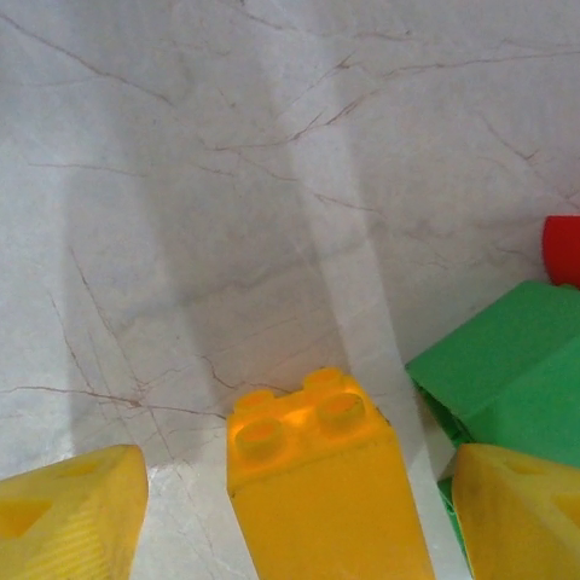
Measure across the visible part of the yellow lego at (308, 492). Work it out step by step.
Real size ≈ 3.1 cm
Opposite edges: (236, 513), (405, 466)
Size in pixels = √((405 - 236)² + (513 - 466)²) = 175 px
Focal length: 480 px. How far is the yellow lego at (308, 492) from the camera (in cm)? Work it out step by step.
Distance = focal length · real size / size in pixels = 480 · 3.1 / 175 = 8.5 cm
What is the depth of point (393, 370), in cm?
11.7
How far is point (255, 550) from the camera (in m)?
0.084
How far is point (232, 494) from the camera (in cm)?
8.3
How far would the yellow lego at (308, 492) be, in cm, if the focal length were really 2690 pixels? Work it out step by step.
Distance = focal length · real size / size in pixels = 2690 · 3.1 / 175 = 47.7 cm
